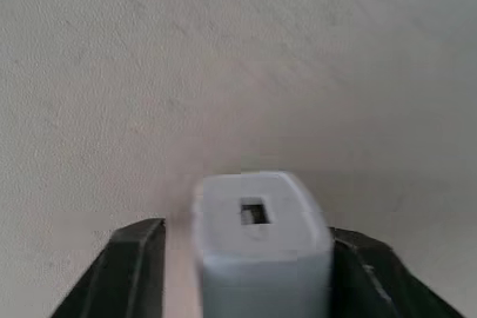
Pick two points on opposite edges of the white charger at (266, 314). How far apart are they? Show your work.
Actual size ≈ 2.1 cm
Edges: (201, 314), (327, 314)
Size in the image = 327 - 201 = 126 px
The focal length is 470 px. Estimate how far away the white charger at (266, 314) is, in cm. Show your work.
Distance from the camera = focal length * actual size / size in the image = 470 * 2.1 / 126 = 7.8 cm
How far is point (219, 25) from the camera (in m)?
0.09
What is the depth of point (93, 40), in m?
0.10
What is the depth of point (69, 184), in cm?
10.9
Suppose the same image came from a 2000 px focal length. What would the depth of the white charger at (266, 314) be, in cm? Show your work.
Distance from the camera = focal length * actual size / size in the image = 2000 * 2.1 / 126 = 33.3 cm
